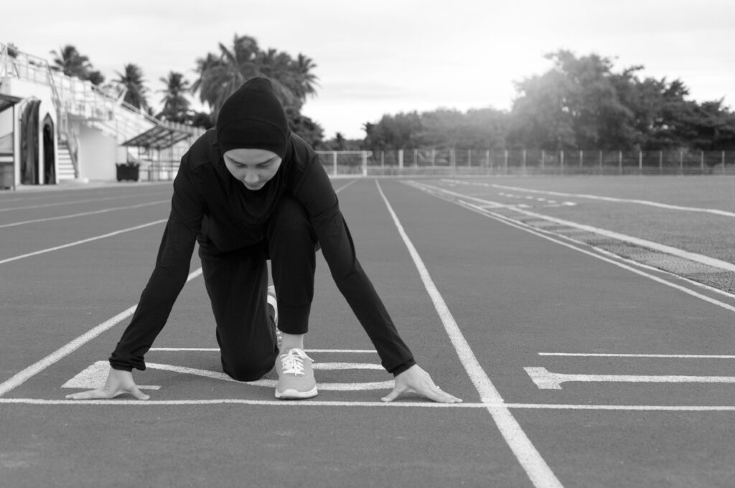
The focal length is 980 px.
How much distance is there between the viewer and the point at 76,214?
69.4 feet

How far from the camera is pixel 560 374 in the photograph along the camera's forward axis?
17.6 ft

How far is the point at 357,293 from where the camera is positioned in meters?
4.50

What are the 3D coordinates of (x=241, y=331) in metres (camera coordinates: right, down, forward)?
(-0.64, 0.44, 4.96)

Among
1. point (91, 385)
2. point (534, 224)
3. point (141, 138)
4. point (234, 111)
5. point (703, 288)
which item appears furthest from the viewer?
point (141, 138)

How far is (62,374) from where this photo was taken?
17.1ft

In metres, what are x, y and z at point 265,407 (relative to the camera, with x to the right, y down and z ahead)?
(-0.47, 0.76, 4.52)

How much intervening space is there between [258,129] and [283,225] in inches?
22.8

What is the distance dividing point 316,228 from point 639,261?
8.10m

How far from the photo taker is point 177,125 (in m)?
66.3

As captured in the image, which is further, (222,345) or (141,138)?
(141,138)

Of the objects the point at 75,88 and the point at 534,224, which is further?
the point at 75,88

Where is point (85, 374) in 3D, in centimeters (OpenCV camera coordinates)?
(-149, 69, 519)

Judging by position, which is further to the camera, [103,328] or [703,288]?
[703,288]

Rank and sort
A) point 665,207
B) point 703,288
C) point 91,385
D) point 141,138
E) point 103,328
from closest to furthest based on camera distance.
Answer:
point 91,385
point 103,328
point 703,288
point 665,207
point 141,138

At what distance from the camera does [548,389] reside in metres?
4.98

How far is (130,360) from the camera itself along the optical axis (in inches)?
175

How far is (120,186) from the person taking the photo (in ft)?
153

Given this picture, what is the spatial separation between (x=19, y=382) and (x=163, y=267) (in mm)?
1158

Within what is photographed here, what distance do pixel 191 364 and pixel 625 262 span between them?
7445 mm

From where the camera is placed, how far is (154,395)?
4.72 metres

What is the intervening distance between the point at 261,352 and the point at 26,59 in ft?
144

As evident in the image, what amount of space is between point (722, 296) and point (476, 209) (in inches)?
657
